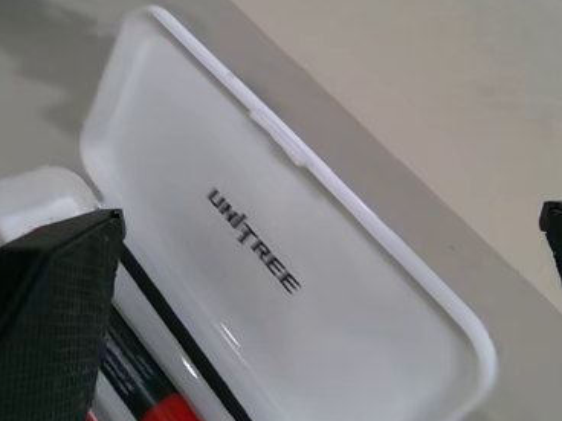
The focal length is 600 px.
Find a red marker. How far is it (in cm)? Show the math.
Pixel: (148, 394)
Opposite edges: (136, 418), (175, 389)
Apparent span = sqrt((175 - 136)**2 + (418 - 389)**2) = 49 px
Physical span ~ 1.6 cm
Depth = focal length * physical span / apparent span = 600 * 1.6 / 49 = 19.6 cm
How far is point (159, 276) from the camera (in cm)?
24.6
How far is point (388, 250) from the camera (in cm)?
17.7
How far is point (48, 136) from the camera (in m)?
0.308
